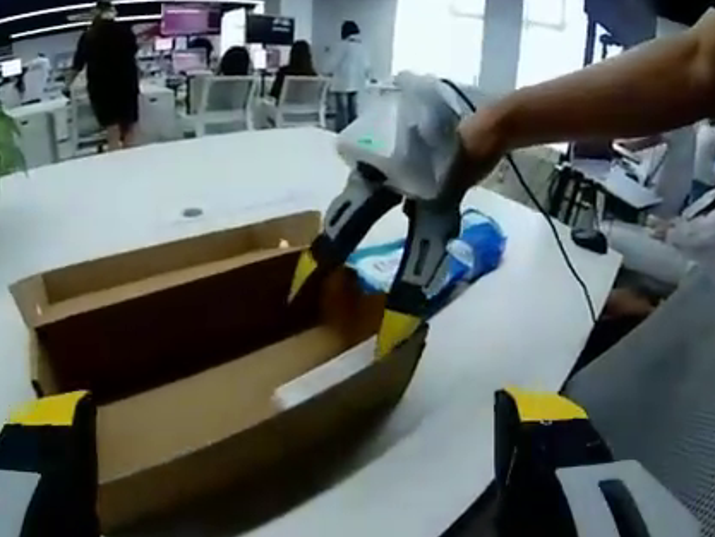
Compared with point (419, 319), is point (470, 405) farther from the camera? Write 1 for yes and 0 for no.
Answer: 1
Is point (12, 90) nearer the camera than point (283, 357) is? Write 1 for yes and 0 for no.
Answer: 0
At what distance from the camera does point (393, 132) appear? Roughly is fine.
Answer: 21 cm
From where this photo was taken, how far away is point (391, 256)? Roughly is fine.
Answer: 48 cm
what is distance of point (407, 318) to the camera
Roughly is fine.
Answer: 26 cm
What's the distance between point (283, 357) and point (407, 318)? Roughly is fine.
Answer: 15 cm
